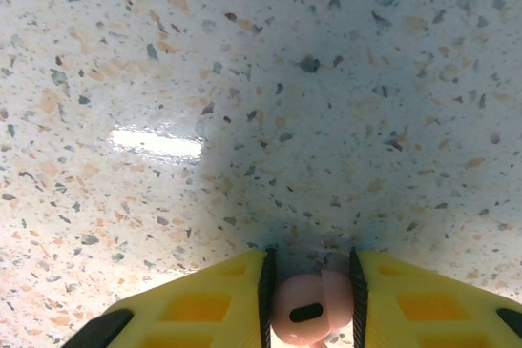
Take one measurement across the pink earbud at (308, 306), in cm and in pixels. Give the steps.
Actual size ≈ 1.9 cm
Edge pixels: (275, 292), (347, 323)
Size in the image = √((347 − 275)² + (323 − 292)²) = 78 px
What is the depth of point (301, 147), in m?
0.080
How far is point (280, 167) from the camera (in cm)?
8.2
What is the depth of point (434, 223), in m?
0.086
